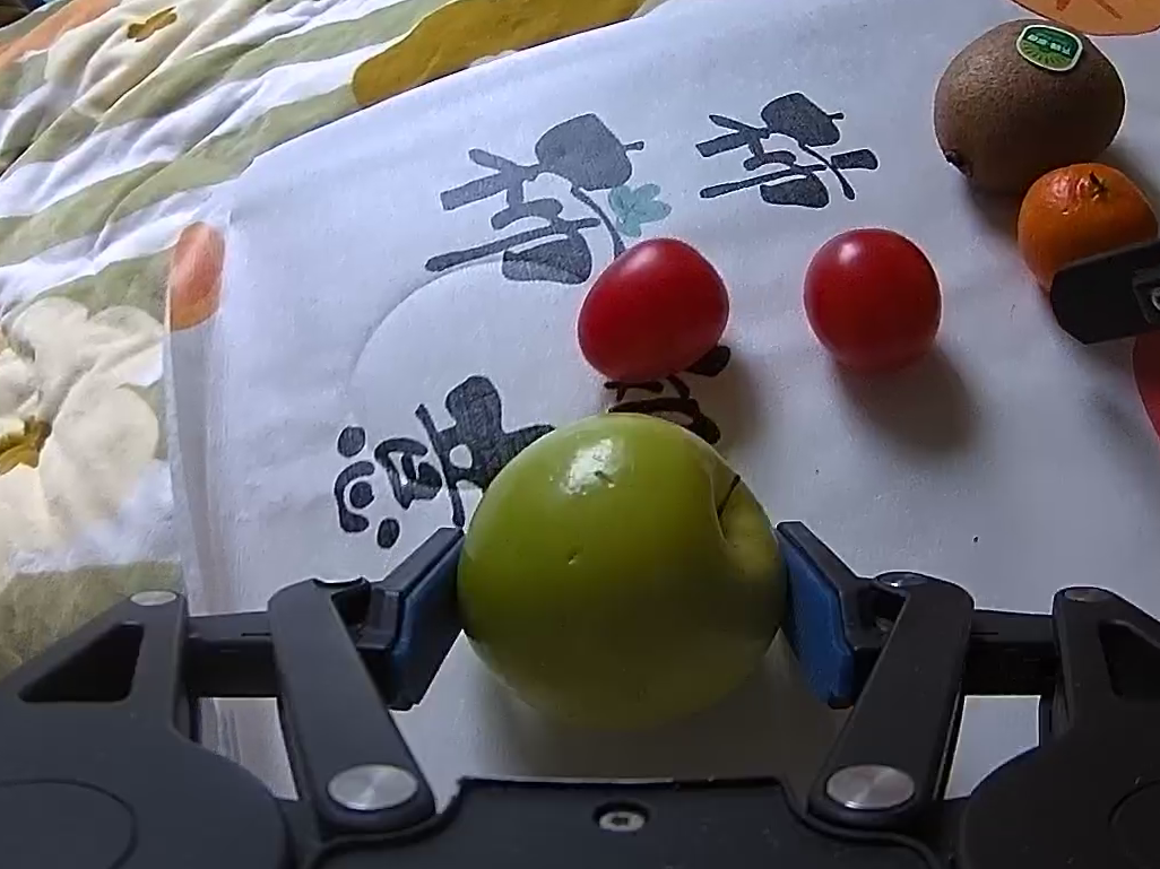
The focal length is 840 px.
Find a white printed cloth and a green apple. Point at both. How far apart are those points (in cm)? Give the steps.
White printed cloth: at (976, 475), depth ≈ 17.0 cm
Green apple: at (621, 566), depth ≈ 11.4 cm
Gap across the image ≈ 7.7 cm
Depth gap = 17.0 - 11.4 = 5.6 cm
Straight-line distance = sqrt(gap across the image^2 + depth gap^2) = sqrt(7.7^2 + 5.6^2) = 9.5 cm
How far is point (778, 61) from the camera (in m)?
0.268
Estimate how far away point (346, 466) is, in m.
0.195
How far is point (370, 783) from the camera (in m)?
0.062
